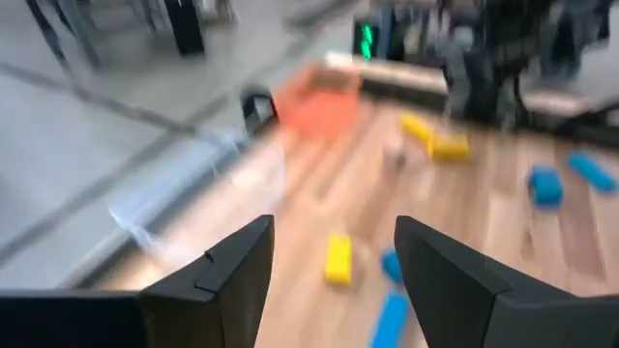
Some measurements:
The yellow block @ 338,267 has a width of 1.2 inches.
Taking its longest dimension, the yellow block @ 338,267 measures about 2.5 inches.
